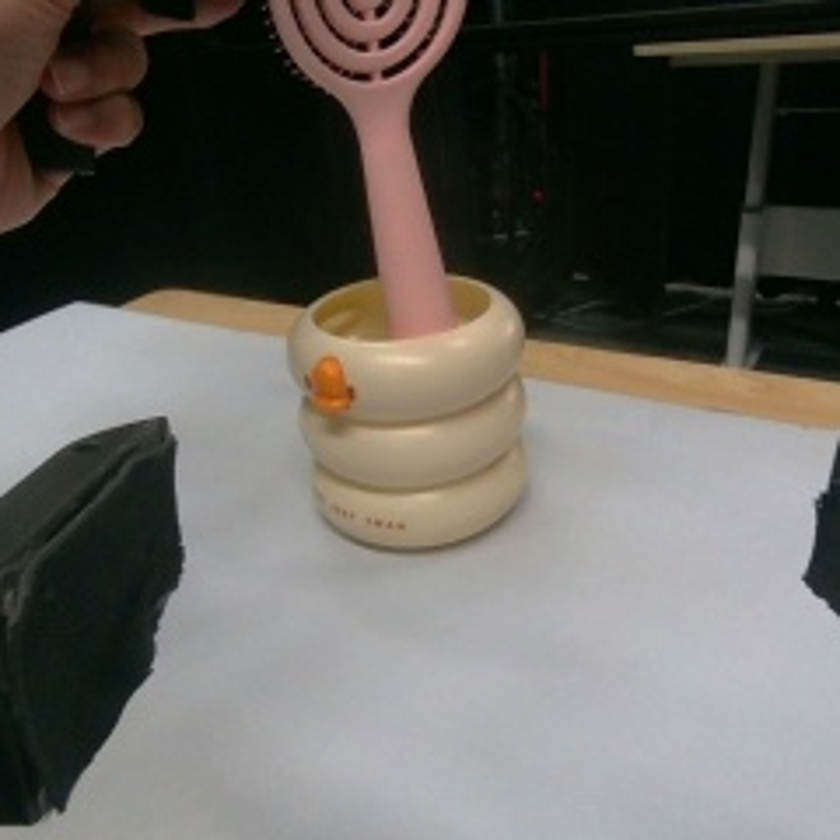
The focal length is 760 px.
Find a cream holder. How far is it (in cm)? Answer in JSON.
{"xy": [418, 404], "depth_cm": 29.7}
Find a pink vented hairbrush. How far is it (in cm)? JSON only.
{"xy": [365, 43], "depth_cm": 27.7}
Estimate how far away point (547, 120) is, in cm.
195.6
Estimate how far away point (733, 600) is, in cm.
29.1
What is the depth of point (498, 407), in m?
0.321
